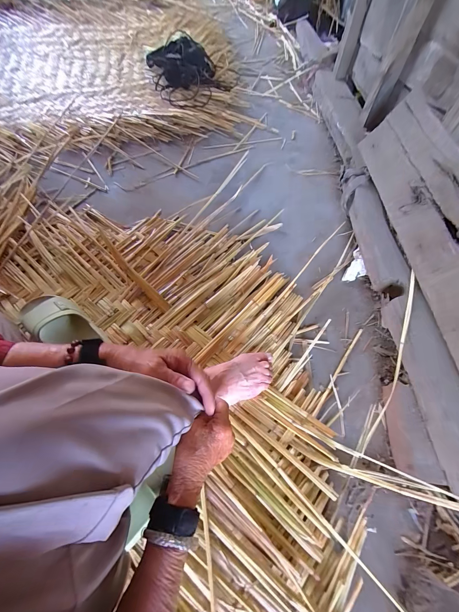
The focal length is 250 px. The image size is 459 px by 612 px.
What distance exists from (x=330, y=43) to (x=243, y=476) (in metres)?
1.652

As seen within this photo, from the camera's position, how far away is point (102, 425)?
16.3 centimetres

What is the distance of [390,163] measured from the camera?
0.573 metres

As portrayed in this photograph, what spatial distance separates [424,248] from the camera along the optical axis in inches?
19.33

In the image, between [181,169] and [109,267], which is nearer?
[109,267]

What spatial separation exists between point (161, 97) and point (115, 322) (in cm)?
100.7

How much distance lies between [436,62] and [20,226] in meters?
1.079

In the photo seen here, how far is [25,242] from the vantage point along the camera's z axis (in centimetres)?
66.2

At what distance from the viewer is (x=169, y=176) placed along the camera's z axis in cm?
83.0

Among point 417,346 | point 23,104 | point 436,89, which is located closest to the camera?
point 417,346

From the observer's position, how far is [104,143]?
0.888m

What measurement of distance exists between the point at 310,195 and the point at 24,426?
0.842 m

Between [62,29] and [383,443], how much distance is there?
2308mm

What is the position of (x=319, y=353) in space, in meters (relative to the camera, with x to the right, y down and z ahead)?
(0.197, 0.104, 0.548)

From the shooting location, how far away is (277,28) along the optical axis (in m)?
1.394

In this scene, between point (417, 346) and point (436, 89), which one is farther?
point (436, 89)

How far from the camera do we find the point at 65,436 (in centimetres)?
13.9

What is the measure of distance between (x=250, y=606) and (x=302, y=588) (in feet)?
0.248

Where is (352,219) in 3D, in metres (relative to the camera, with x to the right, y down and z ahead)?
(0.318, -0.224, 0.647)

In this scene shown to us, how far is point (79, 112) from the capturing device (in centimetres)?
94.1

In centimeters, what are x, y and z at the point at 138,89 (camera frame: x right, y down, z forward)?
(-38.9, -92.6, 107.3)

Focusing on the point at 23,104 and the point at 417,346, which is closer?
the point at 417,346

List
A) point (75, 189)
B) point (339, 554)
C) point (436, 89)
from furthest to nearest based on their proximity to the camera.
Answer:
1. point (75, 189)
2. point (436, 89)
3. point (339, 554)
